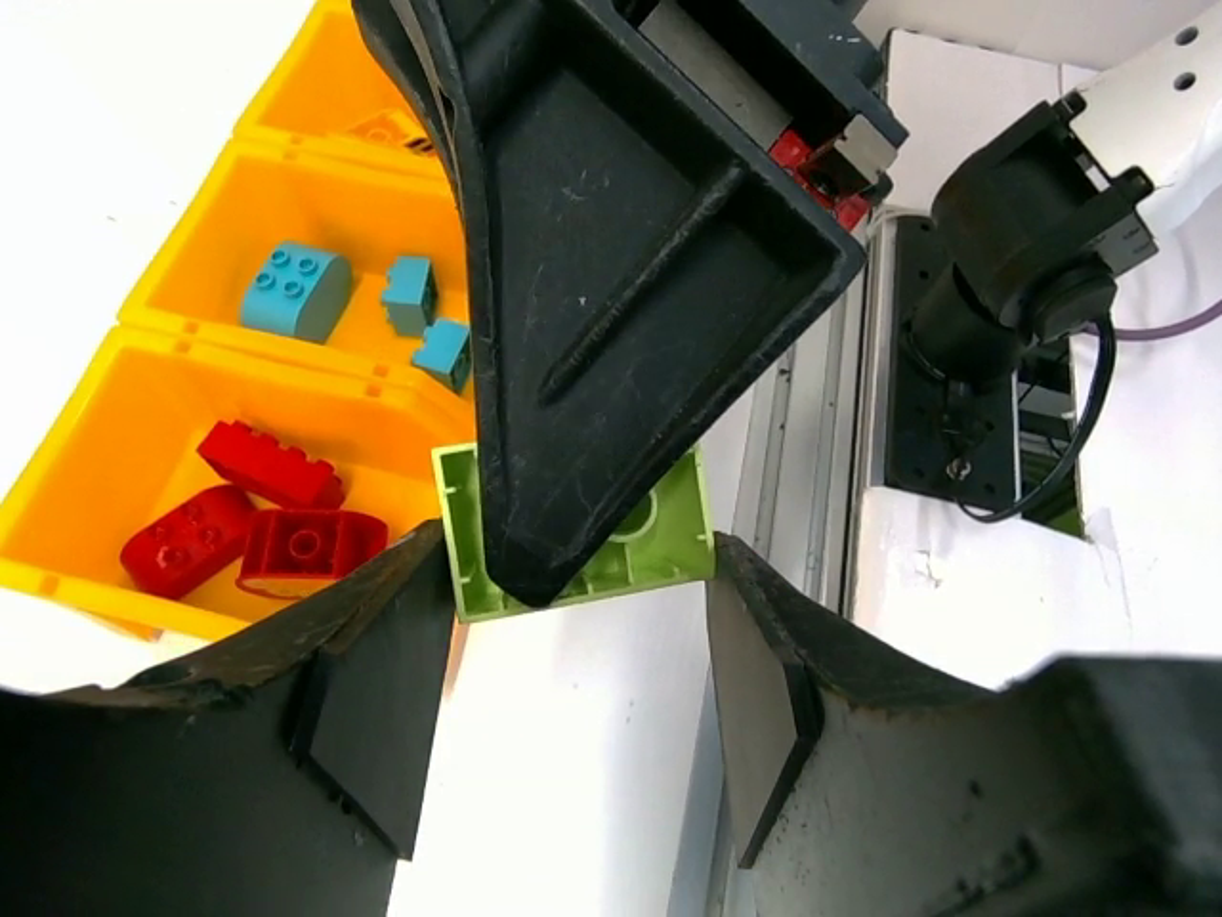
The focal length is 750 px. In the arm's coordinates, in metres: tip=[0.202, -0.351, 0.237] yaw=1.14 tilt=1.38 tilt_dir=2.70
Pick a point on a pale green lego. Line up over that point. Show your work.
Pale green lego: at (667, 541)
Spot straight below the gripper: (580, 549)
Error right in the picture ~ 0.015 m
Error up in the picture ~ -0.004 m
Picture right, in the arm's axes = (cos(yaw), sin(yaw)) = (cos(1.14), sin(1.14)) = (0.418, 0.909)
Picture up, in the arm's axes = (-sin(yaw), cos(yaw)) = (-0.909, 0.418)
Move = error right * picture right + error up * picture up = 0.015 * (0.418, 0.909) + (-0.004) * (-0.909, 0.418) = (0.010, 0.012) m
Target = tip + move = (0.202, -0.351) + (0.010, 0.012) = (0.212, -0.339) m
Distance to move = sqrt(0.010**2 + 0.012**2) = 0.016 m
Lined up before the move (within 0.02 m)? 0.016 < 0.02, so yes
